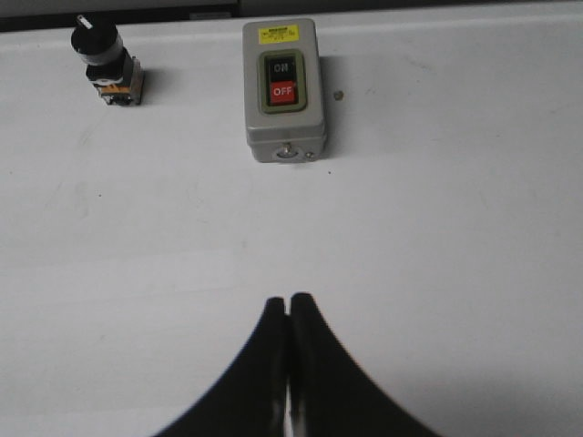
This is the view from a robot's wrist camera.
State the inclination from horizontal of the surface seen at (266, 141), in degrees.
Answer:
87
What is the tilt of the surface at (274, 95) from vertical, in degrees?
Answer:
85
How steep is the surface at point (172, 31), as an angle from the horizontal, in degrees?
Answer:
0
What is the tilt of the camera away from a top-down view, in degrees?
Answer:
22
